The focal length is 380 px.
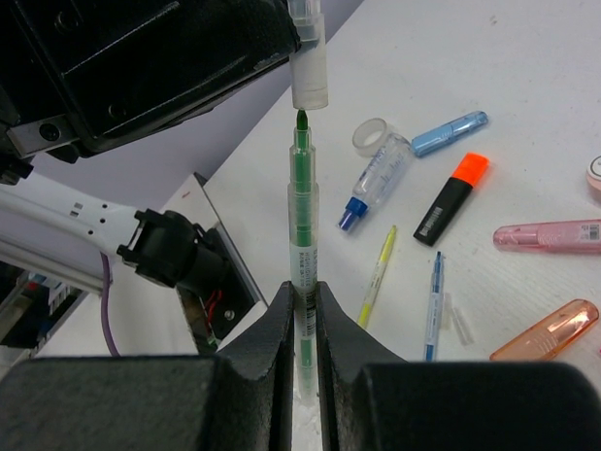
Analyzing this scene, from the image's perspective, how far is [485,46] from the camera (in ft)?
1.523

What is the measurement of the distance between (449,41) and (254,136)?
1.180 ft

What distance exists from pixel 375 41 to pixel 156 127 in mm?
577

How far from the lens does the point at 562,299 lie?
29.0 cm

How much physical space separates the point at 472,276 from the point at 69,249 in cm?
72.0

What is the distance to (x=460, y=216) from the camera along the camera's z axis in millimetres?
379

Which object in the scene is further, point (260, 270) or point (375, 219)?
point (260, 270)

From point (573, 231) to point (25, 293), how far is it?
1.559 m

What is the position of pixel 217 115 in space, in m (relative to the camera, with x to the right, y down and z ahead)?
(-0.158, -0.211, 0.740)

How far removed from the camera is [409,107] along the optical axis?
49.7 cm

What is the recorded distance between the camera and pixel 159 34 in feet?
0.364

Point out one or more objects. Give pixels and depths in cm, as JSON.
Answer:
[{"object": "thin green highlighter pen", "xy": [301, 210], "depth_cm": 11.8}, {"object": "blue pen", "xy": [434, 304], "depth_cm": 34.9}, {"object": "orange cap", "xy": [470, 169], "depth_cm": 38.1}, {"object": "yellow pen", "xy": [378, 277], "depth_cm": 40.1}, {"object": "tape roll", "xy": [370, 136], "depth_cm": 51.7}, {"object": "blue marker", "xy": [449, 134], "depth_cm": 42.1}]

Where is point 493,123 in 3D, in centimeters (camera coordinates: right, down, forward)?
(20.8, -10.9, 40.5)

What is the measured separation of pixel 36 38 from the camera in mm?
118

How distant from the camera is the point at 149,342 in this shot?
23.94 inches

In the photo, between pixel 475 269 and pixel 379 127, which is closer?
pixel 475 269

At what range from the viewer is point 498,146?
390mm

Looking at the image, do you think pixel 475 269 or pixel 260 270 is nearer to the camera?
pixel 475 269
